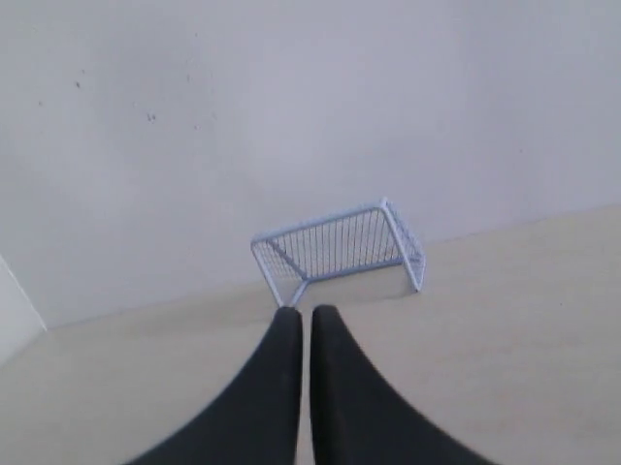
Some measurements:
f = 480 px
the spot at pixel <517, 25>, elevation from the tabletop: 25.5 centimeters
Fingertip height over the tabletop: 25.3 centimeters
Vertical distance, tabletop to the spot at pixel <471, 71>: 22.4 centimeters
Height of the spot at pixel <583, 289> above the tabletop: 0.0 centimeters
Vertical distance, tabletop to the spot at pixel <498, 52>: 23.4 centimeters
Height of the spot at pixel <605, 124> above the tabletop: 10.7 centimeters
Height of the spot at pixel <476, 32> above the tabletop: 26.5 centimeters
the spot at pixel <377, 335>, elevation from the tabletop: 0.0 centimeters
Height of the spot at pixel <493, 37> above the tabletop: 25.3 centimeters
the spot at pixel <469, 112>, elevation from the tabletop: 17.5 centimeters
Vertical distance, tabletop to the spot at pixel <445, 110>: 18.8 centimeters
